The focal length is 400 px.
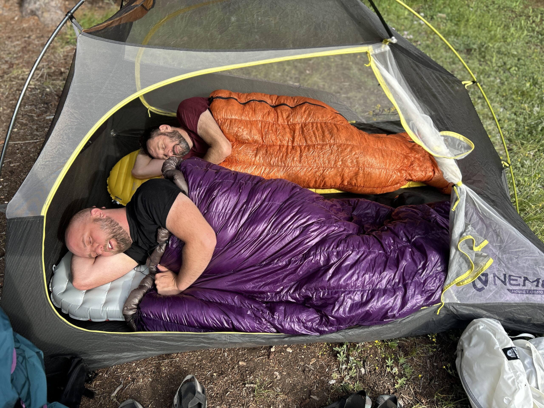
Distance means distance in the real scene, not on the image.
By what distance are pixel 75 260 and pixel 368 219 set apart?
5.59 ft

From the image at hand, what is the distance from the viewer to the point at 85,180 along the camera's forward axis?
8.93 feet

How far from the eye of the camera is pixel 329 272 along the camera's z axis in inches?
80.6

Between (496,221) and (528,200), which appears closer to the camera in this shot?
(496,221)

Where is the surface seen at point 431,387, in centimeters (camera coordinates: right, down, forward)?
(82, 95, 208)

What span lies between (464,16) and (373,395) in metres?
4.58

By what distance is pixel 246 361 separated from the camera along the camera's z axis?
7.29ft

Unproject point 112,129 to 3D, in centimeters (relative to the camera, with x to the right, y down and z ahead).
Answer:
(-123, -57, 312)

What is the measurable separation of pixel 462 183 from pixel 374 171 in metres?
0.75

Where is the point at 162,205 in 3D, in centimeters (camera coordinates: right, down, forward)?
(-54, 1, 199)

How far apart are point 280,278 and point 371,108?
217 cm

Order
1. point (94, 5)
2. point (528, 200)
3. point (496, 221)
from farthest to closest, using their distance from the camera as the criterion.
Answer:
1. point (94, 5)
2. point (528, 200)
3. point (496, 221)

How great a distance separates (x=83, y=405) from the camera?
2090mm

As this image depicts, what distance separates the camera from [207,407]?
6.72 ft

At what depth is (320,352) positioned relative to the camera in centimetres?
223

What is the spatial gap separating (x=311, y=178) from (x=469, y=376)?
1476 mm

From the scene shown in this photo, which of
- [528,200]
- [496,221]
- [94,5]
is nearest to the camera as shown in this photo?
[496,221]

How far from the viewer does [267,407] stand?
204 centimetres

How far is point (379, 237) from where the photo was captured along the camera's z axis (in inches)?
85.1

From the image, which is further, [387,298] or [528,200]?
[528,200]

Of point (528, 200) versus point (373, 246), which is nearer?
point (373, 246)

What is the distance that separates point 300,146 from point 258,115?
369mm

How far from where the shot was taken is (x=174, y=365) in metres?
2.22
